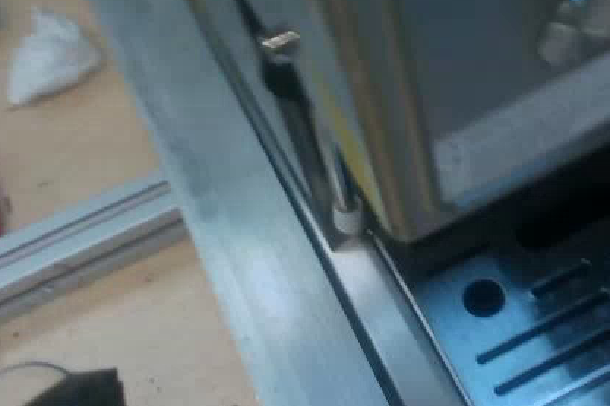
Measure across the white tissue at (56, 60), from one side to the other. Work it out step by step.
True size: about 4.8 cm
Edge pixels: (43, 96), (72, 21)
Size in the image = sqrt((72 - 43)^2 + (96 - 21)^2) = 80 px
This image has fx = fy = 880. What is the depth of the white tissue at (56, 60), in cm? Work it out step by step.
Distance from the camera = focal length * true size / size in the image = 880 * 4.8 / 80 = 52.8 cm
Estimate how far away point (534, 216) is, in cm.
40.8
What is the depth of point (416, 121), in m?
0.186
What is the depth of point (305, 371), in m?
0.387
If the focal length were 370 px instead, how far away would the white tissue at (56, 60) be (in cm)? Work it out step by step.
Distance from the camera = focal length * true size / size in the image = 370 * 4.8 / 80 = 22.2 cm
